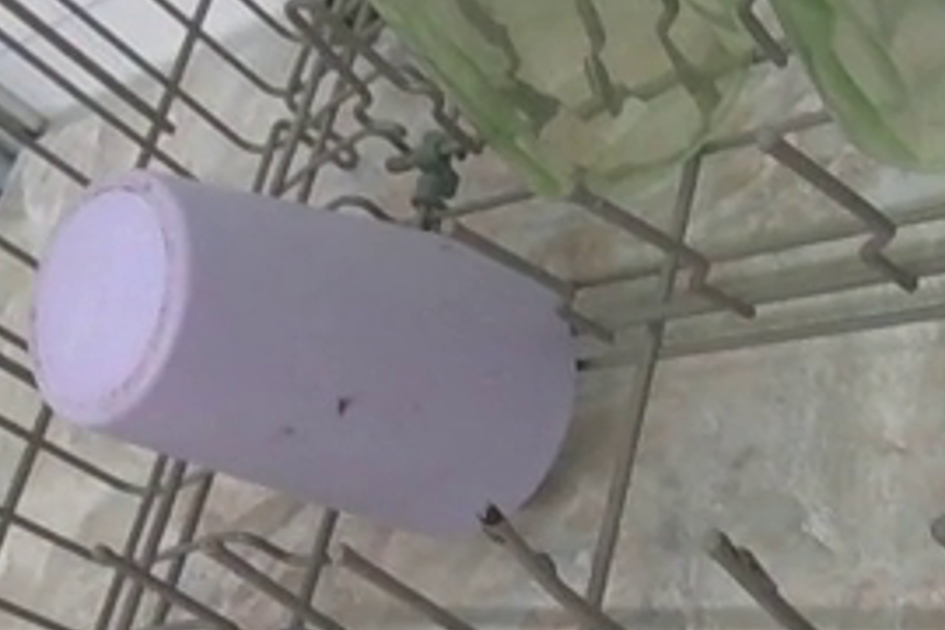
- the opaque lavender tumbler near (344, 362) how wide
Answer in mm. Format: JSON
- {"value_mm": 68}
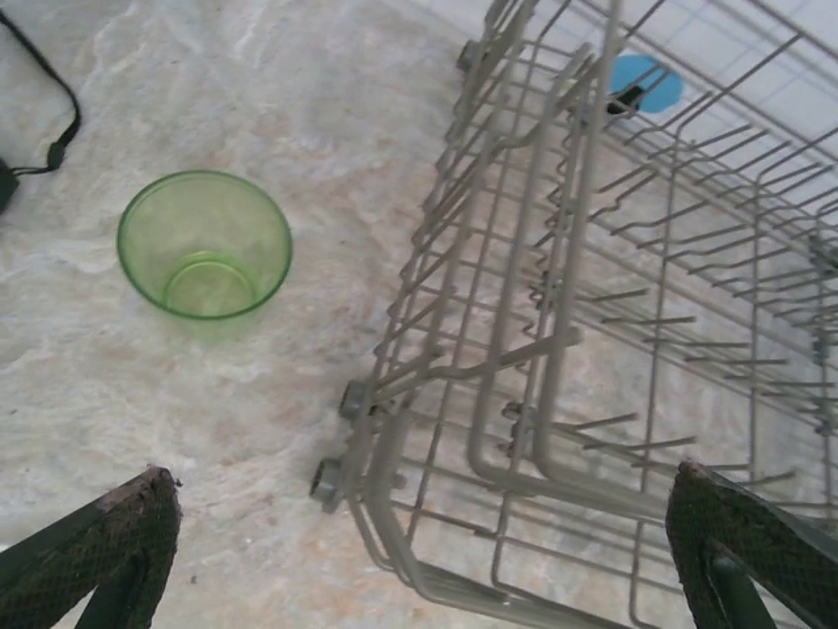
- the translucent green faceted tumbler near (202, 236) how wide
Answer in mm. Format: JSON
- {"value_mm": 82}
